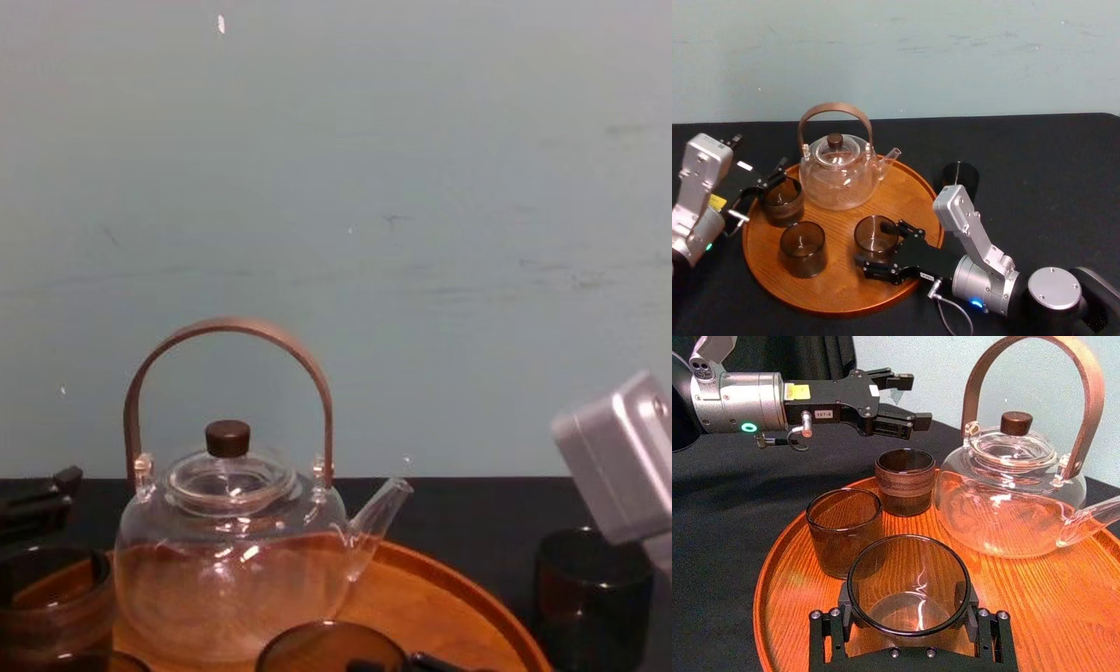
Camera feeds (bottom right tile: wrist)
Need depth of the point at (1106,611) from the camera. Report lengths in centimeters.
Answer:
21.4 centimeters
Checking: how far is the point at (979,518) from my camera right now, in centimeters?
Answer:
25.4 centimeters
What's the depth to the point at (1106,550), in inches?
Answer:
10.6 inches
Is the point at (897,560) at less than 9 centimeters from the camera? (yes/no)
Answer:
no
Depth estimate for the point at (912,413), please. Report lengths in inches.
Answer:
11.6 inches
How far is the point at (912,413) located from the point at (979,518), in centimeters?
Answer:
13.2 centimeters
